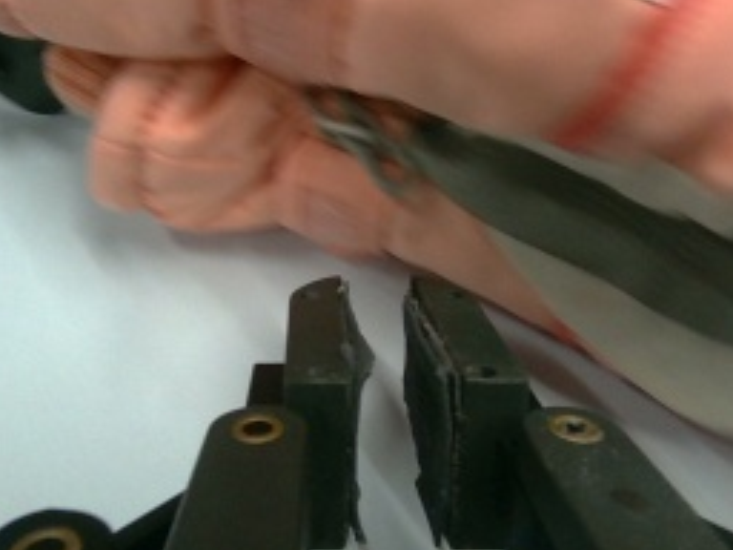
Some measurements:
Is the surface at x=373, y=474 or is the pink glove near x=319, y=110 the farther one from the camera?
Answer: The pink glove near x=319, y=110
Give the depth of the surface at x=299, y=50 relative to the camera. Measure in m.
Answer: 0.11m
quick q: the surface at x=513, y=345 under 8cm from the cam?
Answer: No
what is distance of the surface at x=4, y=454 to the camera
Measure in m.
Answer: 0.12m
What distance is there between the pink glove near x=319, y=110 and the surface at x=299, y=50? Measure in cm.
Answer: 2cm
